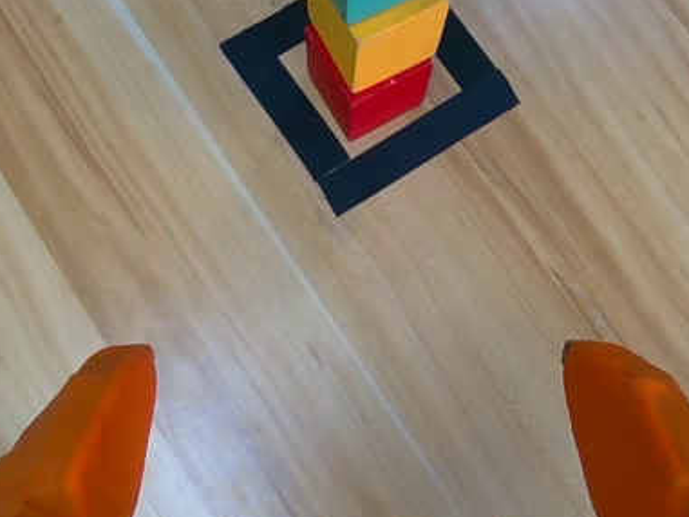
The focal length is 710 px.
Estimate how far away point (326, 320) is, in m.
0.32
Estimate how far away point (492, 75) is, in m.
0.33
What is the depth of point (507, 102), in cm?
33.2
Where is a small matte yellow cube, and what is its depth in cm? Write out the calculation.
Position in the image: (395, 40)
Endpoints: (314, 24), (437, 46)
Size in the image = √((437 - 314)² + (46 - 24)²) = 125 px
True size ≈ 5.0 cm
Distance = focal length × true size / size in the image = 710 × 5.0 / 125 = 28.4 cm
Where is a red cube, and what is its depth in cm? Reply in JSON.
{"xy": [366, 109], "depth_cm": 30.6}
